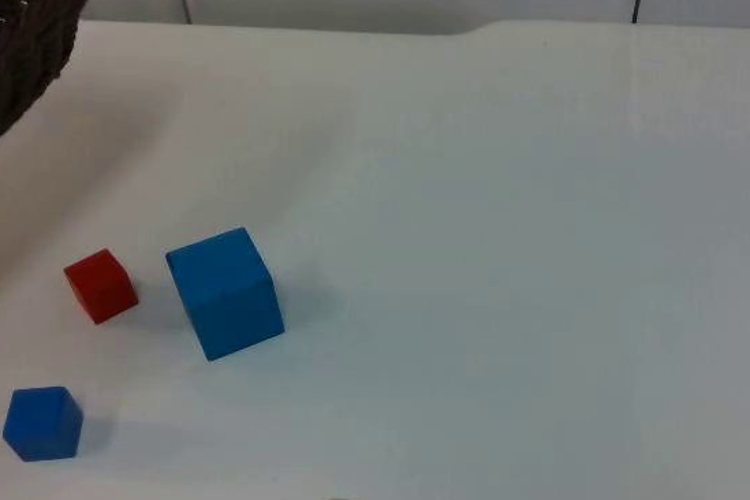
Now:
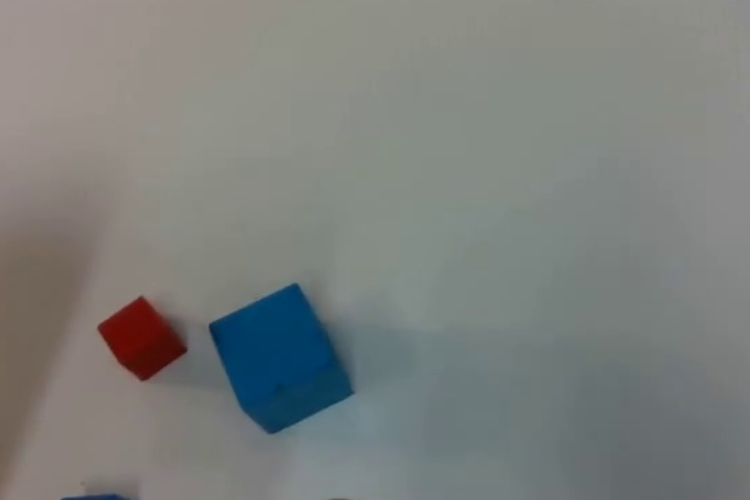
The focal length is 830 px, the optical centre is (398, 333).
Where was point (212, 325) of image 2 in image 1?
[168, 255]
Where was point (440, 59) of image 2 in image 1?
[368, 117]
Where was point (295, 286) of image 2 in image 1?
[242, 229]
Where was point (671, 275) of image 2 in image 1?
[552, 252]
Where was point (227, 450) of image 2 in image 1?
[169, 374]
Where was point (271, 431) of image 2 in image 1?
[211, 358]
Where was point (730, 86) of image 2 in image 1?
[594, 137]
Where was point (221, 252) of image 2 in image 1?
[176, 236]
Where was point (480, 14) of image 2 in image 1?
[400, 91]
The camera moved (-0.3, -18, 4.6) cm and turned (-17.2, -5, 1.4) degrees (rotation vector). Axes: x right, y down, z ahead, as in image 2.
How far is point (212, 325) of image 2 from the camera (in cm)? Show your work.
Match in image 1: (168, 255)
Lens distortion: small
With the camera's turn undone = (168, 255) rotated by (17.2, 5, -1.4) degrees = (225, -2)
Parallax in y = -2 - 325 = -327 px
Pixels from centre = -2 - 333 = -335 px
Depth = (focal length * move down - pixels from centre * move ahead) / parallax = (830 * (-18) - (-335) * 4.6) / (-327) = (-14940 - (-1541)) / (-327) = -13399 / (-327) = 41.0 cm
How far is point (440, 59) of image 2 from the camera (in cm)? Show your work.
Match in image 1: (368, 117)
Lens distortion: small
With the camera's turn undone = (368, 117) rotated by (17.2, 5, -1.4) degrees = (433, -182)
Parallax in y = -182 - 59 = -241 px
Pixels from centre = -182 - 333 = -515 px
Depth = (focal length * move down - pixels from centre * move ahead) / parallax = (830 * (-18) - (-515) * 4.6) / (-241) = (-14940 - (-2369)) / (-241) = -12571 / (-241) = 52.2 cm
